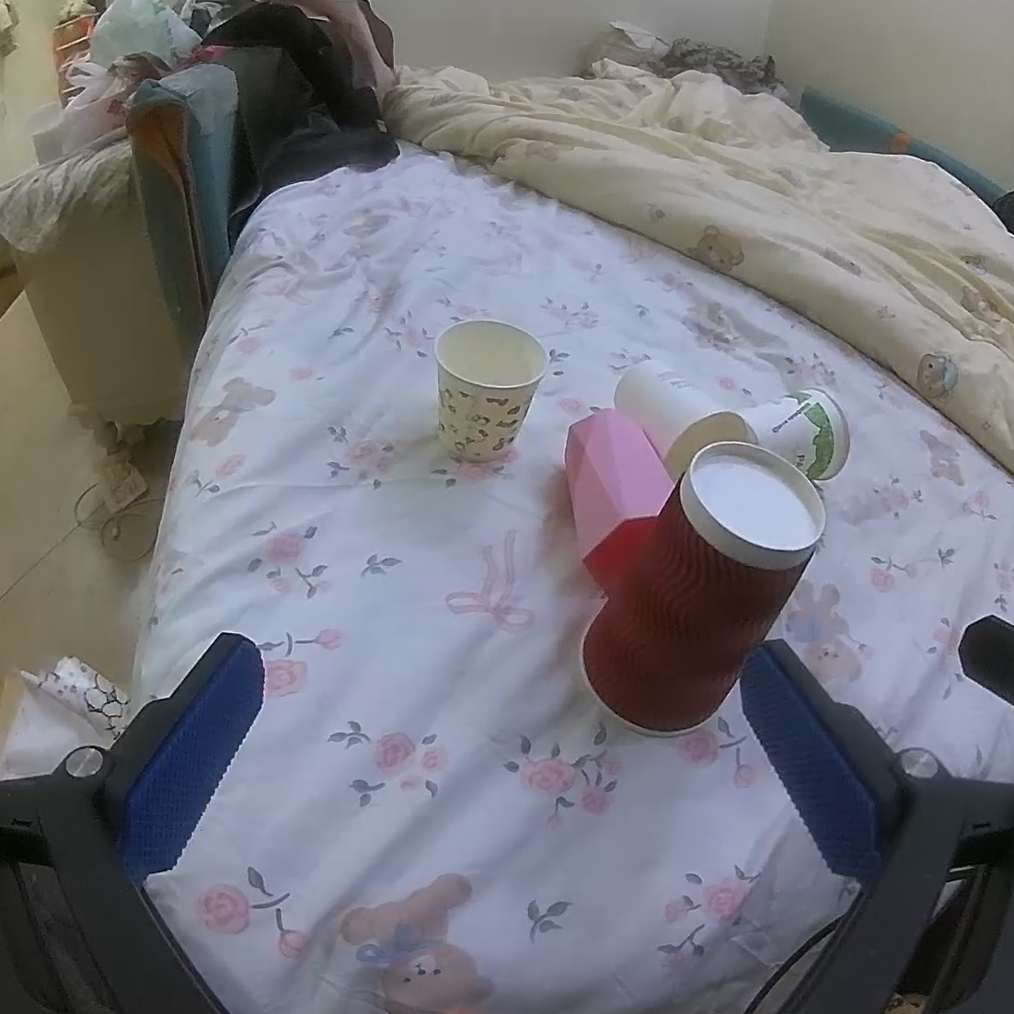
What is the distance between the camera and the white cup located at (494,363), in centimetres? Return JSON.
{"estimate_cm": 33.9}

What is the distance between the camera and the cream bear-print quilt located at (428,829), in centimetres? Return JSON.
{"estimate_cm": 20.2}

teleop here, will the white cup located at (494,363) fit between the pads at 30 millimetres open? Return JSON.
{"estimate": false}

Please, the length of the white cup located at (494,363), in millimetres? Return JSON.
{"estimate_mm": 91}

